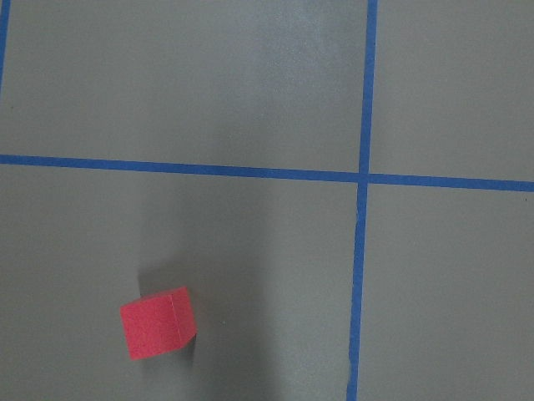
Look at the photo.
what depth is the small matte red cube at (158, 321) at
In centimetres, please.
34.8 centimetres
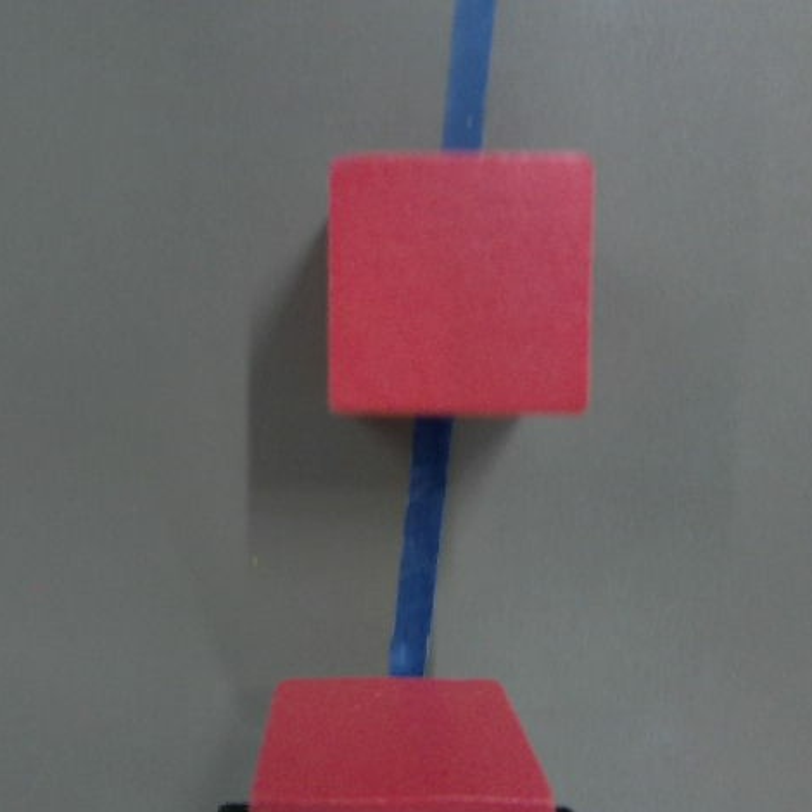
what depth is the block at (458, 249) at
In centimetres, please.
14.1 centimetres
